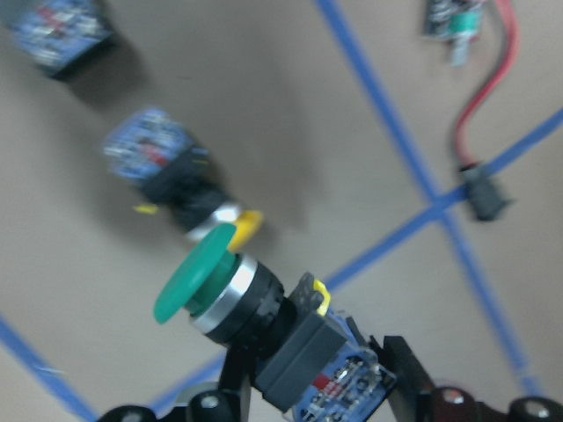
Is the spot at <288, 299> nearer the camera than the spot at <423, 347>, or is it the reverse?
The spot at <288, 299>, by the look of it.
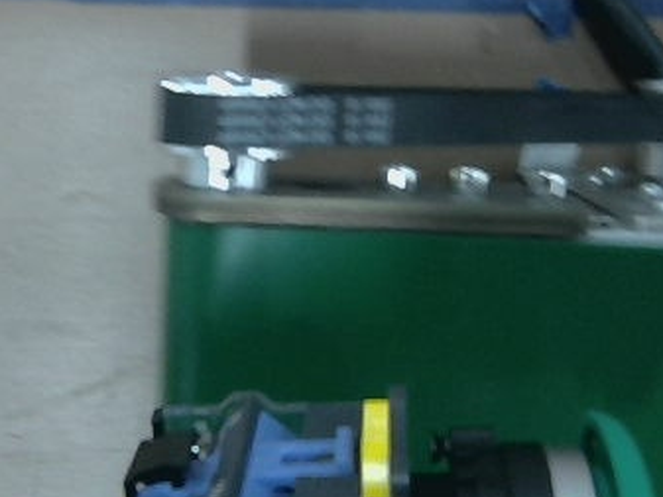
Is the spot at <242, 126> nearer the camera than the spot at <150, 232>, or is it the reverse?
The spot at <242, 126>, by the look of it.
